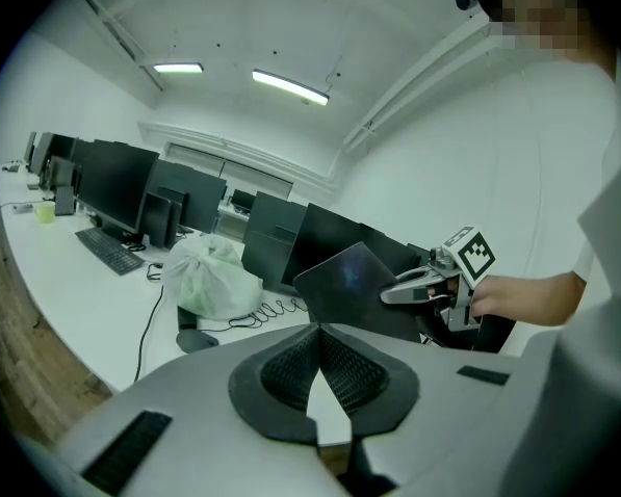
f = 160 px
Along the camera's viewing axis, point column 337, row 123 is 2618 millimeters out.
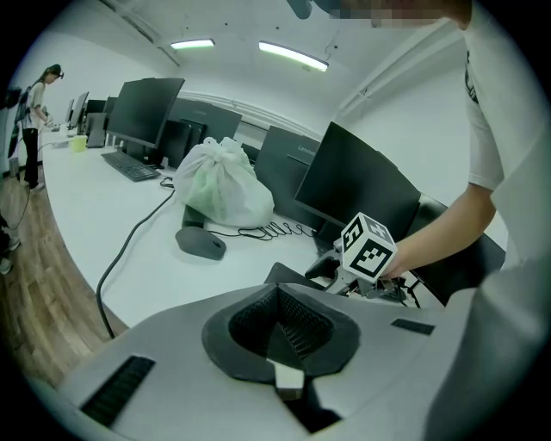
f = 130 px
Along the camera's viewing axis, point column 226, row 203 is 333 millimeters out.
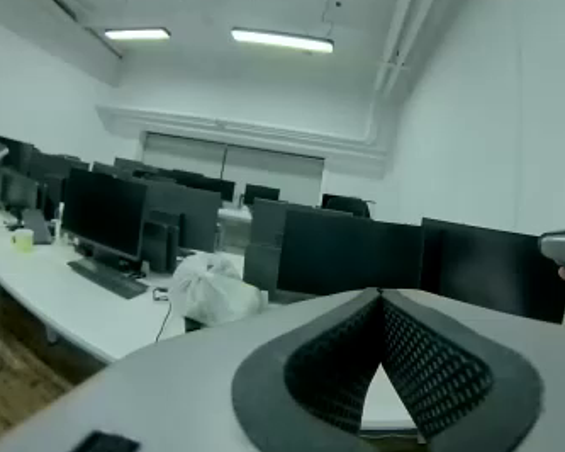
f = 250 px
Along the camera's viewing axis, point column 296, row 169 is 4212 millimeters out.
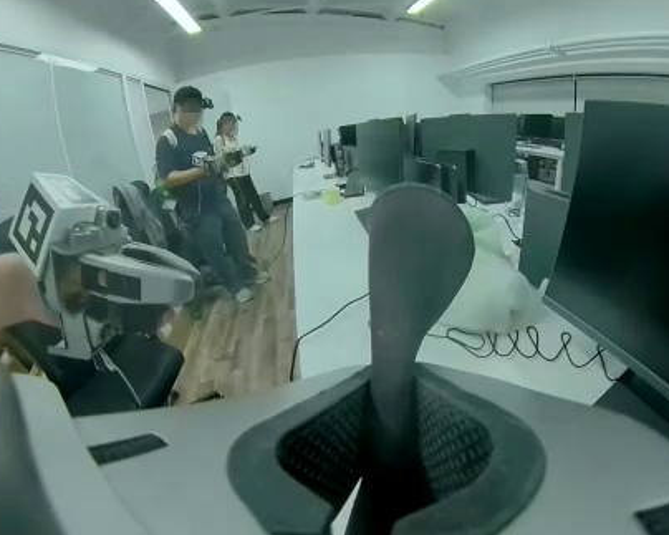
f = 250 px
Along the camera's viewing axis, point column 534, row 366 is 353 millimeters out.
